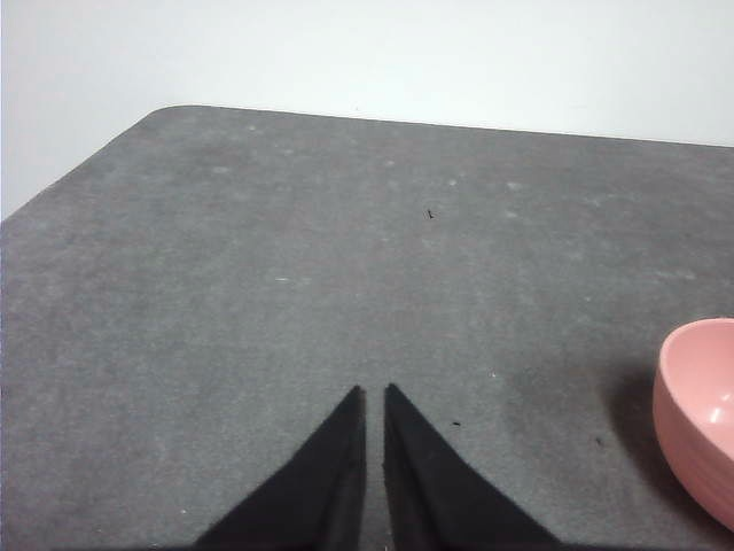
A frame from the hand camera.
Counting only the direction the gripper points, the bowl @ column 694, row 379 is ahead of the jaw tips by 12.3 cm.
Relative to the jaws, the side-to-side position of the bowl is 15.9 cm to the right.
